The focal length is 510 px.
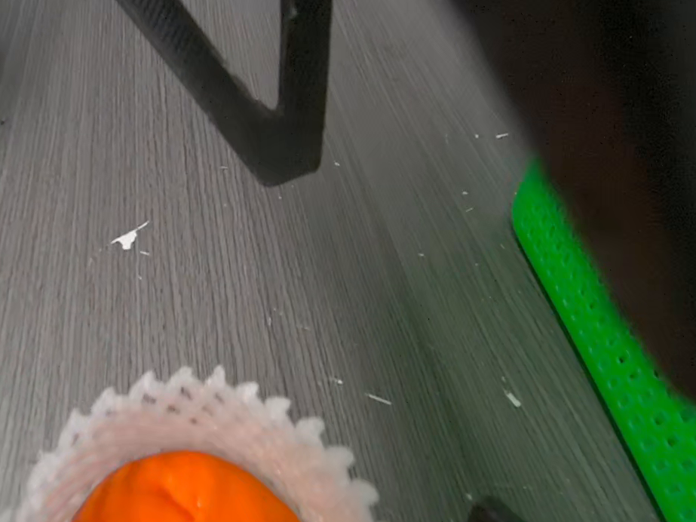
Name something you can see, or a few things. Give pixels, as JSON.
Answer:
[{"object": "white foam net", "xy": [212, 407]}]

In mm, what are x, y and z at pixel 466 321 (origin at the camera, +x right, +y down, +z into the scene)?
(49, 25, 248)

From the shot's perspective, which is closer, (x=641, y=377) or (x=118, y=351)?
(x=118, y=351)

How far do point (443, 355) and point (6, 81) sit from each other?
27.8 cm

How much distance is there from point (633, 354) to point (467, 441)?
0.066m

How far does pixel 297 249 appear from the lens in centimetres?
24.5

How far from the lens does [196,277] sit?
21.9 centimetres

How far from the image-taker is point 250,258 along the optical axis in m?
0.234

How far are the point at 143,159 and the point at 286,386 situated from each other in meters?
0.138

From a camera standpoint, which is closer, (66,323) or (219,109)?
(219,109)

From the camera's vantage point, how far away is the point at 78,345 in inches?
7.28

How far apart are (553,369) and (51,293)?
21.7cm

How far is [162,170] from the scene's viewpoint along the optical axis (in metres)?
0.253

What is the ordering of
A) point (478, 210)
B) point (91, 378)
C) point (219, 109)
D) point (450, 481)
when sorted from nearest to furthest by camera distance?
point (219, 109)
point (91, 378)
point (450, 481)
point (478, 210)

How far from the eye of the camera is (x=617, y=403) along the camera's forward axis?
226 millimetres

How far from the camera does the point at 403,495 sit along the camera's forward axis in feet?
0.631

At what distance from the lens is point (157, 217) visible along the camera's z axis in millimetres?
233

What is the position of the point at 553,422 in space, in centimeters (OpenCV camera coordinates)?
(7.7, 5.9, 22.9)
